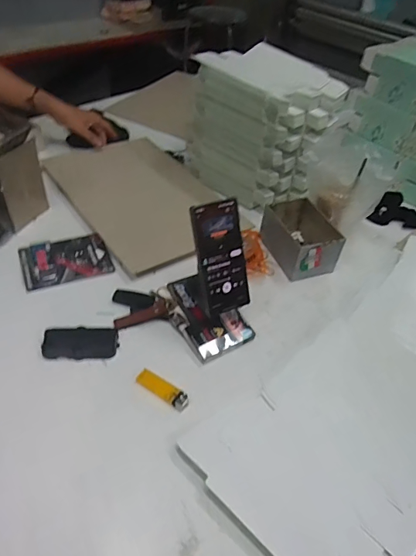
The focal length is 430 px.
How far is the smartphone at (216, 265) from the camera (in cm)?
63.2
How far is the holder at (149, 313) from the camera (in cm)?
70.7
